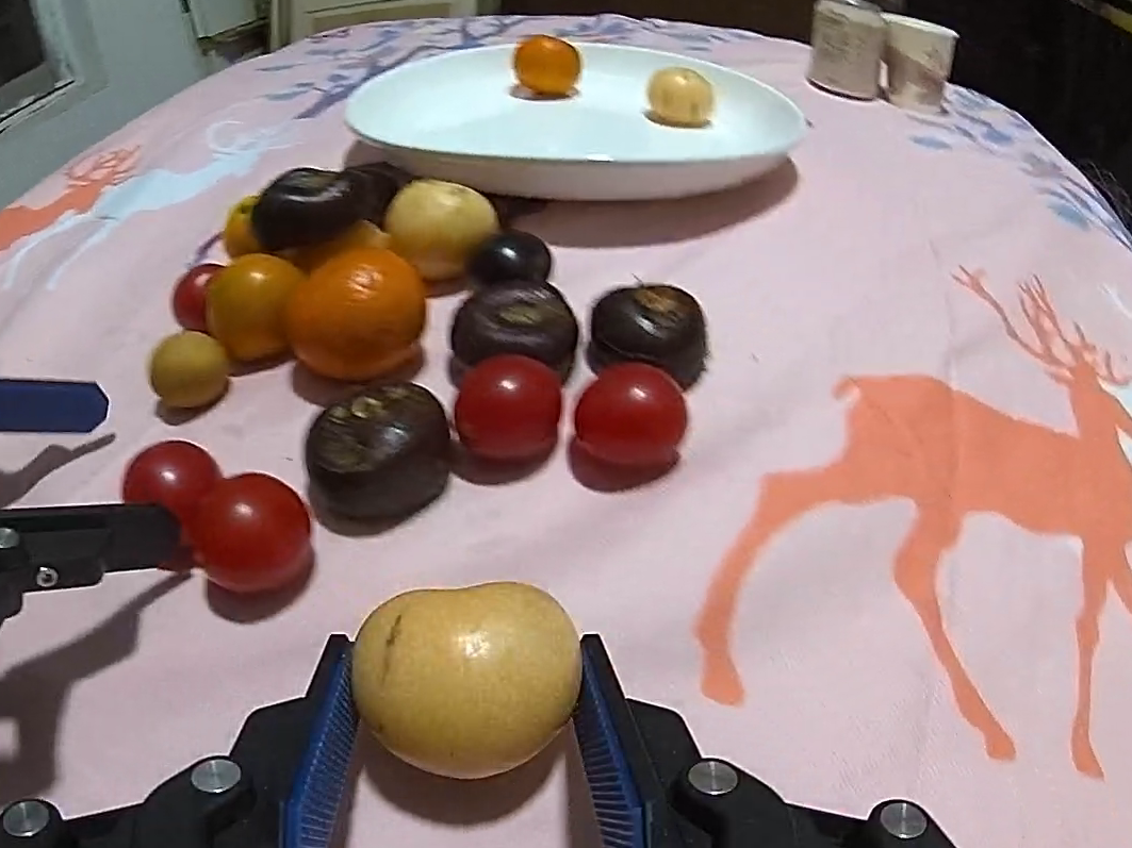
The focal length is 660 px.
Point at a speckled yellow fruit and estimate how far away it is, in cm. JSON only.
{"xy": [465, 682], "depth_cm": 9.7}
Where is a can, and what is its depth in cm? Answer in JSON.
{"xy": [850, 34], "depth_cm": 37.6}
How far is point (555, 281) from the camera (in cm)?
24.6
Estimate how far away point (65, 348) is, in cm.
25.3
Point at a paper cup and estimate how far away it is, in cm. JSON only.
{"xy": [921, 48], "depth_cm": 35.6}
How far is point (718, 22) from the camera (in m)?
1.05
